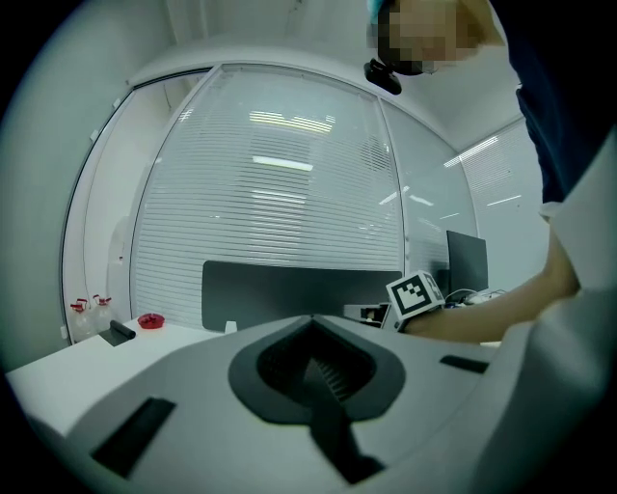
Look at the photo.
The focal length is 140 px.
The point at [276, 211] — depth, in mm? I'd say 534 mm.
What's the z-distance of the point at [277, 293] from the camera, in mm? It's about 466 mm away.
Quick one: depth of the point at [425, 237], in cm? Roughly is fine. I'd say 72 cm.
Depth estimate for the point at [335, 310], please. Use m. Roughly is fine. Roughly 0.51 m from the viewpoint.
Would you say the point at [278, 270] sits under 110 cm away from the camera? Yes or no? Yes.
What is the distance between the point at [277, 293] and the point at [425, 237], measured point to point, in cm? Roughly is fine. Just about 87 cm.
